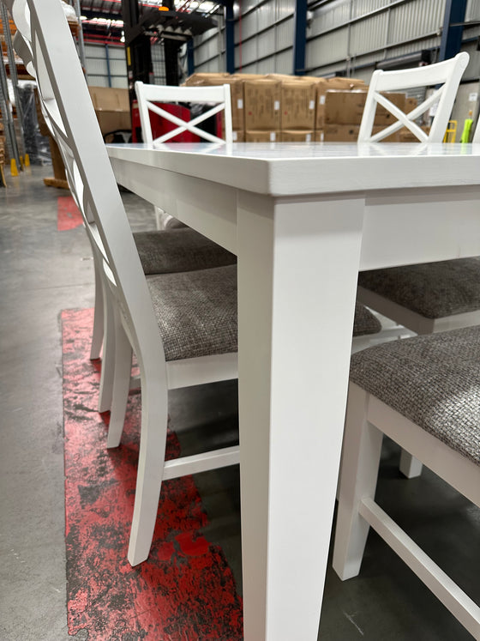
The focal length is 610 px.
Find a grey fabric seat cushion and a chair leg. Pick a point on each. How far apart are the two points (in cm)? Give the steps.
Grey fabric seat cushion: pixel (208, 311), depth ≈ 116.7 cm
Chair leg: pixel (148, 466), depth ≈ 115.5 cm
Difference across the image ≈ 31.3 cm
Depth difference = 116.7 − 115.5 = 1.2 cm
Total distance = √(difference across the image² + depth difference²) = √(31.3² + 1.2²) = 31.3 cm
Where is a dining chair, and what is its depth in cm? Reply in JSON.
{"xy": [418, 281], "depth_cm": 129.7}
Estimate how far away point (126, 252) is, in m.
1.066
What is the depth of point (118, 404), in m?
1.360
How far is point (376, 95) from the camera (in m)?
1.846
